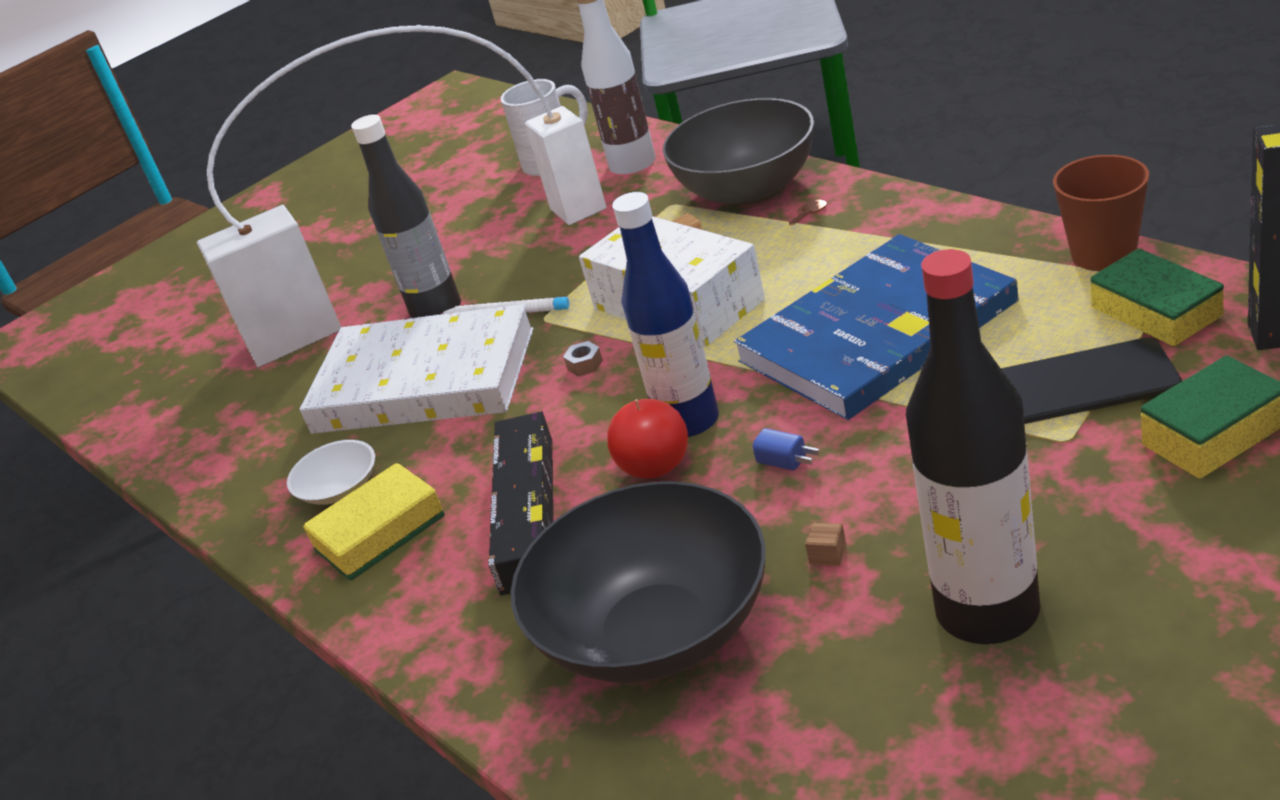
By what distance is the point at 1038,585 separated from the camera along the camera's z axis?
1014mm

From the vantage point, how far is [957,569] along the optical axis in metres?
0.975

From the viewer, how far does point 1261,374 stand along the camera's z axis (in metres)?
1.112

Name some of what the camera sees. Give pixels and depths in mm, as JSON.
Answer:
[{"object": "sponge", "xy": [1157, 296], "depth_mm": 1231}, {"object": "bottle", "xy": [663, 320], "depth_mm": 1209}]

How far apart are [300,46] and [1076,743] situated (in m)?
4.686

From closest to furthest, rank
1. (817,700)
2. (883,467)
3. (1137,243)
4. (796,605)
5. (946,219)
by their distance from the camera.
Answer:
(817,700) → (796,605) → (883,467) → (1137,243) → (946,219)

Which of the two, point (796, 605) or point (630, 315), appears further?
point (630, 315)

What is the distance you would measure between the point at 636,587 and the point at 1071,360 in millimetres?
432

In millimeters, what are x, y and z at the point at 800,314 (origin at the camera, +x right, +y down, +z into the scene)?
(154, -82, 1353)

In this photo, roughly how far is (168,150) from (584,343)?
11.714 feet

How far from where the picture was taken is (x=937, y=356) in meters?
0.897

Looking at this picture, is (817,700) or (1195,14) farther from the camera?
(1195,14)

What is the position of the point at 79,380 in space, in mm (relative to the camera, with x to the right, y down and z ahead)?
(-648, -23, 1631)

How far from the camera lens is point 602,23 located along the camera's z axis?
1636 mm

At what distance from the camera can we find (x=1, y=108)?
109.16 inches

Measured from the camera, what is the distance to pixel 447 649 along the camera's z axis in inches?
44.64

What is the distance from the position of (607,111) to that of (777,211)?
25.9 cm

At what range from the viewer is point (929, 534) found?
0.978 metres
